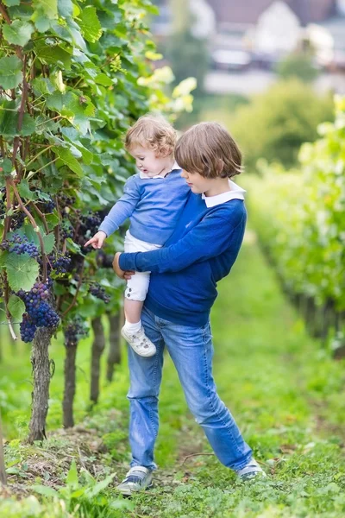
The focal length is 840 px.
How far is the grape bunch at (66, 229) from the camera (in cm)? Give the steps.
Edge pixels: (63, 219), (63, 239)
True size ≈ 10.8 cm
Apparent size = 239 - 219 = 20 px
Depth = focal length * true size / apparent size = 840 * 10.8 / 20 = 453.6 cm
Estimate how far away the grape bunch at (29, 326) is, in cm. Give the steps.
Edge pixels: (29, 316), (22, 341)
True size ≈ 12.6 cm
Apparent size = sqrt((29 - 22)^2 + (341 - 316)^2) = 26 px
Depth = focal length * true size / apparent size = 840 * 12.6 / 26 = 407.1 cm
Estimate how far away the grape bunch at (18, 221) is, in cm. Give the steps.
Edge pixels: (19, 210), (15, 230)
True size ≈ 10.0 cm
Apparent size = sqrt((19 - 15)^2 + (230 - 210)^2) = 20 px
Depth = focal length * true size / apparent size = 840 * 10.0 / 20 = 420.0 cm
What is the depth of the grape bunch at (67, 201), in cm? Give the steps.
Edge pixels: (58, 201), (75, 201)
True size ≈ 9.5 cm
Apparent size = 75 - 58 = 17 px
Depth = focal length * true size / apparent size = 840 * 9.5 / 17 = 469.4 cm
